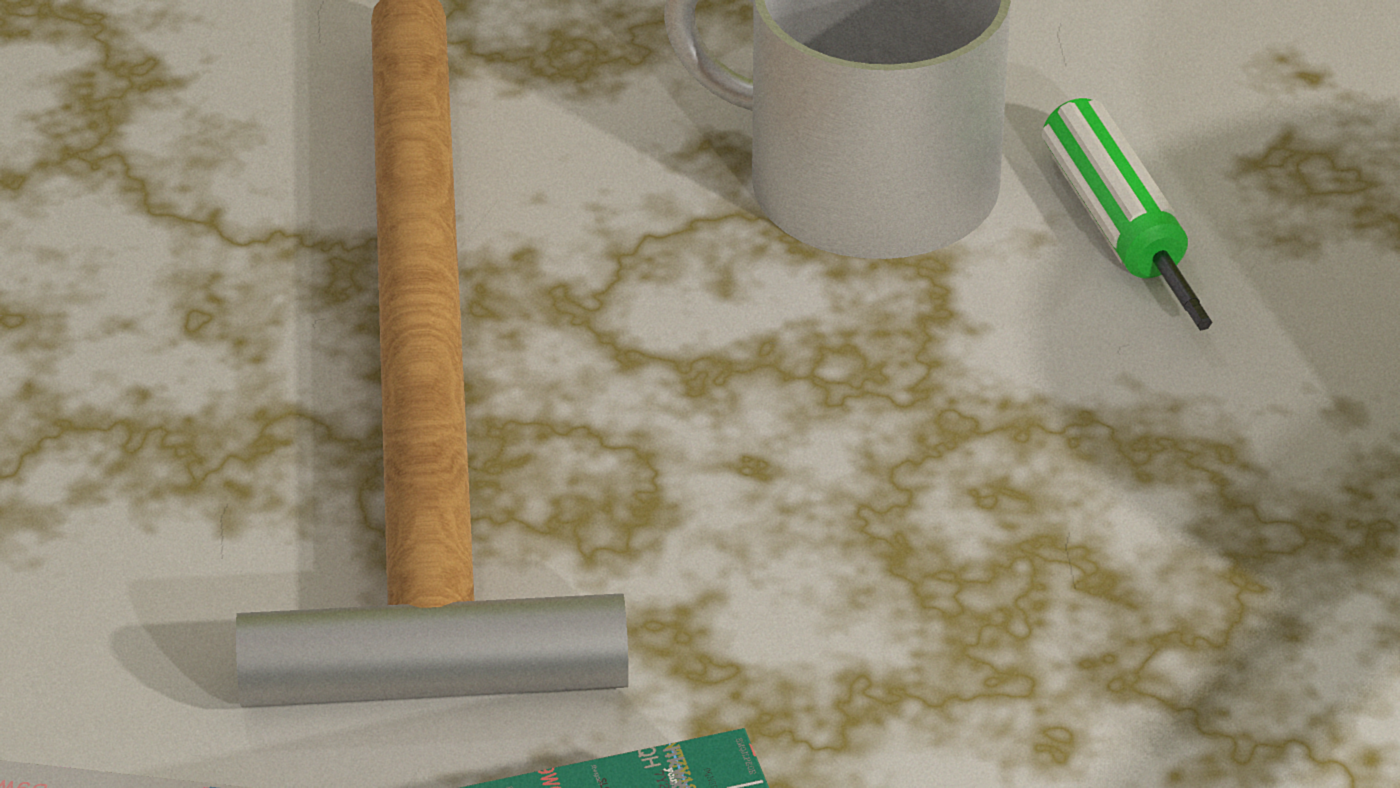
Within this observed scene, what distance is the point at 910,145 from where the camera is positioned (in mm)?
1380

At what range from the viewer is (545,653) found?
1.25 metres

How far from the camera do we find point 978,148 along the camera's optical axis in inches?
55.02

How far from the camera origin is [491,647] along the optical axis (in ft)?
4.09

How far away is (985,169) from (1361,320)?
0.420ft

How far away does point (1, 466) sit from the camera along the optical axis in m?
1.34

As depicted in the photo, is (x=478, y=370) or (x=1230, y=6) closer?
(x=478, y=370)

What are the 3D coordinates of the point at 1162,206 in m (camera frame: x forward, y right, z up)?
(1.394, 0.146, 0.059)

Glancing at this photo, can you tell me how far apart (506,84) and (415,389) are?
0.18 metres

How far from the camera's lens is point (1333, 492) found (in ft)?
4.36

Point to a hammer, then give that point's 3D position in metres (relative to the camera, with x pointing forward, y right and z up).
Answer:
(425, 457), at (1.302, -0.081, -0.019)

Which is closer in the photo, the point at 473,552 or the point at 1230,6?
the point at 473,552

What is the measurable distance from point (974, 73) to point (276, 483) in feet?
0.82

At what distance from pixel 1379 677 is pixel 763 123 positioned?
0.28 m

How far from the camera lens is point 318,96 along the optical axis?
4.829 feet

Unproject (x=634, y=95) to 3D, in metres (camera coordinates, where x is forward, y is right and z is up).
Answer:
(1.472, -0.022, 0.099)

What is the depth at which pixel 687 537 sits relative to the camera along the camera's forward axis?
4.308 ft

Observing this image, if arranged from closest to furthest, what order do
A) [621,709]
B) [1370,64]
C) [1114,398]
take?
[621,709] → [1114,398] → [1370,64]
